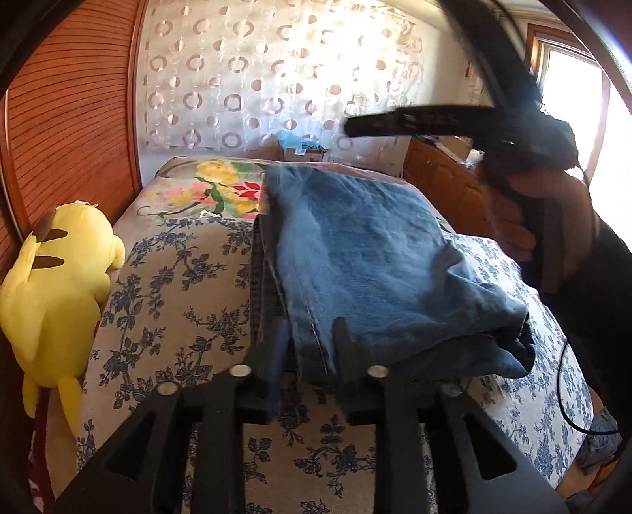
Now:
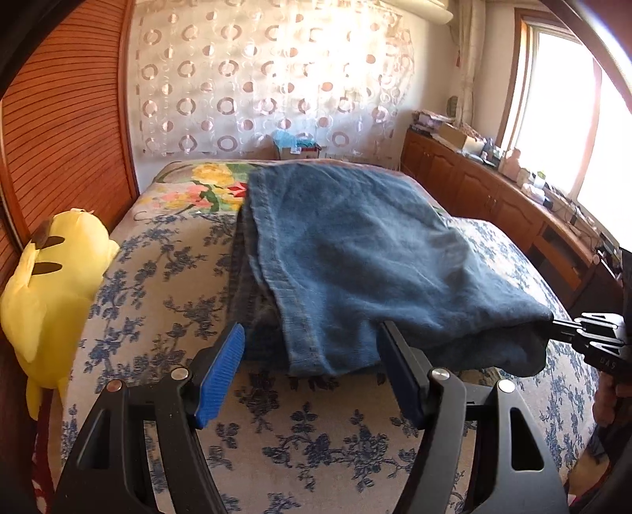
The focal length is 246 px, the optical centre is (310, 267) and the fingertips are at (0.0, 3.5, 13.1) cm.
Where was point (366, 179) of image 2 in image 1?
[377, 192]
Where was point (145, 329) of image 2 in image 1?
[165, 341]
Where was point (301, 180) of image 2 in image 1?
[317, 186]
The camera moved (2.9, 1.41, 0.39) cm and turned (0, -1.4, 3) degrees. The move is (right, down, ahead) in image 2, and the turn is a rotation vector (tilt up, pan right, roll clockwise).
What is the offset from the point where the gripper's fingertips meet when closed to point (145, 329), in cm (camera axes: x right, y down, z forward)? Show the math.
Same point in image 1: (165, 341)
Lens distortion: too large to triangulate
Depth by eye: about 16.8 cm
Right of the camera: about -14.0 cm
Down from the camera: about 5.2 cm
From the fingertips = (right, down, depth) - fingertips = (-14.0, 5.2, 16.8) - (0.0, 3.5, 13.1) = (-14.0, 1.7, 3.7) cm
Between the fingers? no
